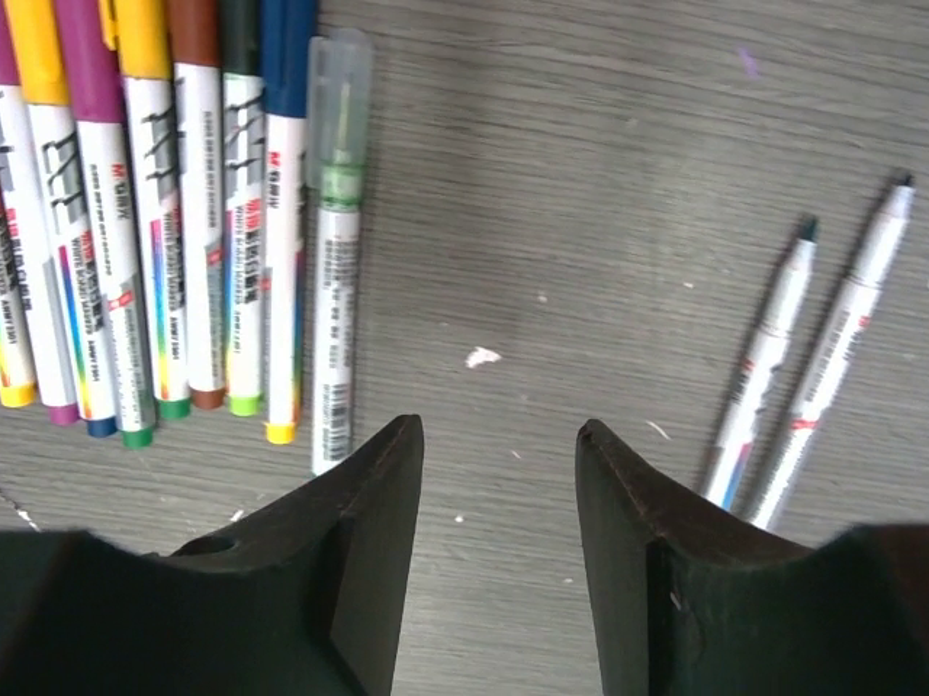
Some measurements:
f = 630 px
For alignment with the dark green cap near [235, 58], the direction of travel is left.
To be level with the dark green cap near [235, 58], the gripper must still advance 7.6 cm.
To reach the blue-capped pen near [286, 68], the hand has to go left.
The approach depth from the fingertips to the blue-capped pen near [286, 68] is about 7.4 cm.
